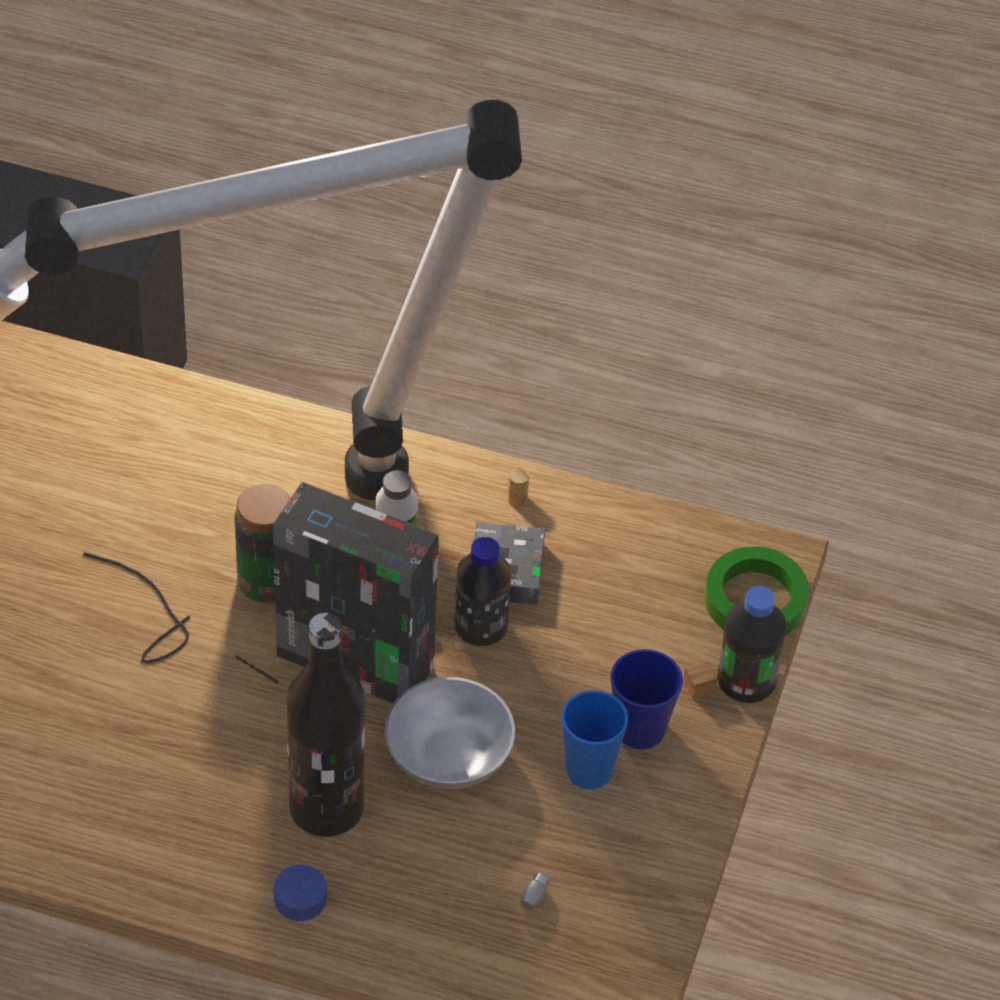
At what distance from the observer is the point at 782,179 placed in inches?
194.91

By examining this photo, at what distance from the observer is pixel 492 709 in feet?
10.683

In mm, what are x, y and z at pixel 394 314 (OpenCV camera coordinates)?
(-158, -279, 4735)

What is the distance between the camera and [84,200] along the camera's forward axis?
440.3cm

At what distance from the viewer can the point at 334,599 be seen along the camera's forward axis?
3199 mm

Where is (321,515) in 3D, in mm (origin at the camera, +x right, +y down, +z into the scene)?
(-179, 16, 3160)

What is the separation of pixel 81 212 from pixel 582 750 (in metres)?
0.740

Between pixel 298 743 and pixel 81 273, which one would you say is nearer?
pixel 298 743

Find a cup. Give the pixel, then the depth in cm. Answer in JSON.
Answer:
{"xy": [646, 694], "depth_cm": 327.6}

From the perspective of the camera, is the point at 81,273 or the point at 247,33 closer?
the point at 81,273

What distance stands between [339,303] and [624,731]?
5.597ft

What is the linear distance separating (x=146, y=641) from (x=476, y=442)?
1.317m

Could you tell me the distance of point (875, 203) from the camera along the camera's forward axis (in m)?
4.925

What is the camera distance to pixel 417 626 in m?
3.201

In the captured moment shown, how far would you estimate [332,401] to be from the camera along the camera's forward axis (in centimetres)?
461.9

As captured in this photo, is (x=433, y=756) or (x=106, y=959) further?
(x=106, y=959)

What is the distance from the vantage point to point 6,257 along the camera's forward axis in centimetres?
320.1

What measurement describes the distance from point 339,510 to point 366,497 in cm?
29.1
